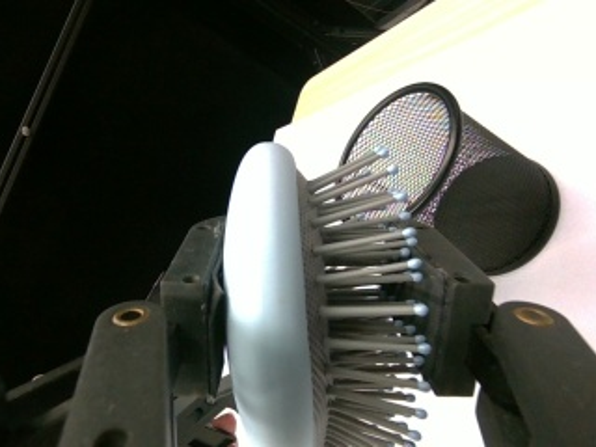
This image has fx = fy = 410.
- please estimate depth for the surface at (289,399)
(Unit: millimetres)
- 73 millimeters, roughly.
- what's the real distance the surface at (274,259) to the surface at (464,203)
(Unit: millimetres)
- 227 millimeters or so.
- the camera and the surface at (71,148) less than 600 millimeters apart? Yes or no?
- No.
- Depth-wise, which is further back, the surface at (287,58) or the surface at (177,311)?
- My answer is the surface at (287,58).
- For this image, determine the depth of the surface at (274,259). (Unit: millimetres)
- 74 millimeters from the camera.
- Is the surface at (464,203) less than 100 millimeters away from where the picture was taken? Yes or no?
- No.
